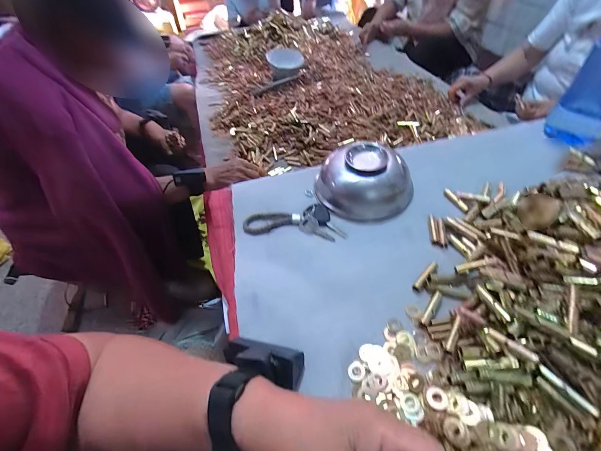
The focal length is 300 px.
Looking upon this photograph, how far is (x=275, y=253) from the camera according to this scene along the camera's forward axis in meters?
0.377

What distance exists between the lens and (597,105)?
0.468 m

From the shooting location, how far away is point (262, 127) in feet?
3.079

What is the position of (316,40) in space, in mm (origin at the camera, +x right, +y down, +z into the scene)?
(83, -939, 1507)

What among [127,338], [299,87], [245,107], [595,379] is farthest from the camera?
[299,87]

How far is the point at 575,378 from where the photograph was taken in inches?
9.70

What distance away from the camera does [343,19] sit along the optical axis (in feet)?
6.187

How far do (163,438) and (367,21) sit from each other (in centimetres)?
186.2

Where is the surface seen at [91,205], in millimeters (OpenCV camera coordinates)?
(-472, -45, 671)

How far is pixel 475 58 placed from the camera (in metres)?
1.742

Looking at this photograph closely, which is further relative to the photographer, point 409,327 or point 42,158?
point 42,158

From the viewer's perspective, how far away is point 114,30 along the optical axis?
0.719 m

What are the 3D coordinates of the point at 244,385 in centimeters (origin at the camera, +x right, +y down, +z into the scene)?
(-4.3, 12.3, 22.8)

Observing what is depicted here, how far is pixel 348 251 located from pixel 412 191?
0.139 metres

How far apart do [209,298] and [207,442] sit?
2.511 feet

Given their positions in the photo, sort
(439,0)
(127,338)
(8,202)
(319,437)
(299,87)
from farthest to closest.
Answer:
(439,0), (299,87), (8,202), (127,338), (319,437)

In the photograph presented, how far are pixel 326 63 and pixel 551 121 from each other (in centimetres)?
100.3

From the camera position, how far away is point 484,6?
1410 mm

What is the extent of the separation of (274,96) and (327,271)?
2.829ft

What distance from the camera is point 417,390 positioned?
0.264m

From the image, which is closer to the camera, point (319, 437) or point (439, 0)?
point (319, 437)

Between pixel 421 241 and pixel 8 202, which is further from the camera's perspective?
pixel 8 202

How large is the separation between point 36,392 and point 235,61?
4.869ft
